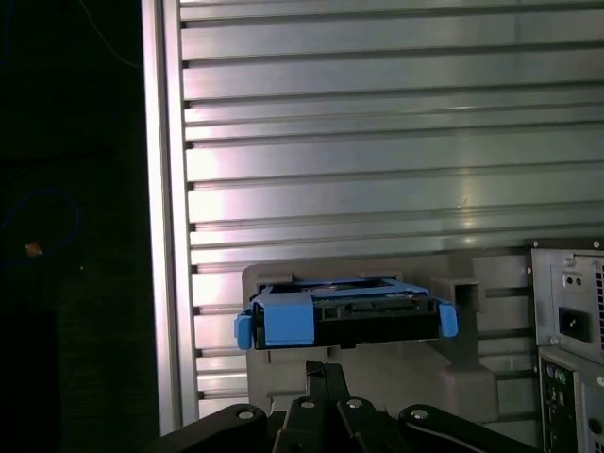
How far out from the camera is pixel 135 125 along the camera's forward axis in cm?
116.4

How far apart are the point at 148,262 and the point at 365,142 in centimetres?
96.9

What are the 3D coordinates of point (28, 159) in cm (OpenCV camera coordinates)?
(-79.9, -21.1, 107.8)

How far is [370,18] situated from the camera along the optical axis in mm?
364

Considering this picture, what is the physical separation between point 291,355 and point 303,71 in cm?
26.9

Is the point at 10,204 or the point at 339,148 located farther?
the point at 10,204

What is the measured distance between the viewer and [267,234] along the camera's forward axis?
0.357 metres

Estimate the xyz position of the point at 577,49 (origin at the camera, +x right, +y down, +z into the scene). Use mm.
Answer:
(273, -180, 367)

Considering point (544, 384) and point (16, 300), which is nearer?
point (544, 384)

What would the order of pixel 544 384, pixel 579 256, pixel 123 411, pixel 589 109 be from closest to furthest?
pixel 579 256
pixel 544 384
pixel 589 109
pixel 123 411

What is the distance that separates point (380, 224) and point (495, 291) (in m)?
0.129

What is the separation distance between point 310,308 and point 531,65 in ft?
1.134

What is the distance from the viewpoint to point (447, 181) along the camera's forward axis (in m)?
0.361

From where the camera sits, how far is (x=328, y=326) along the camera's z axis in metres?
0.200

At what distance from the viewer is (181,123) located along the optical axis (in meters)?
0.359

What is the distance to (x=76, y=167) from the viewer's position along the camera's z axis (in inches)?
45.73

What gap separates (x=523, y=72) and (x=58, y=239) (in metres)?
1.272

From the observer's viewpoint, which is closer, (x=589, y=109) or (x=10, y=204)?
(x=589, y=109)

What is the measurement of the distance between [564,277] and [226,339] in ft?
1.018

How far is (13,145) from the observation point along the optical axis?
3.817 feet

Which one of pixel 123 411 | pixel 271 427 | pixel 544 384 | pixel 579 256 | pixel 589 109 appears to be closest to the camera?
pixel 271 427

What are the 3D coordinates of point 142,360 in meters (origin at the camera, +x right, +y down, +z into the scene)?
(-0.492, 0.396, 1.138)

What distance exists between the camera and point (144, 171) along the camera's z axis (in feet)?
3.800
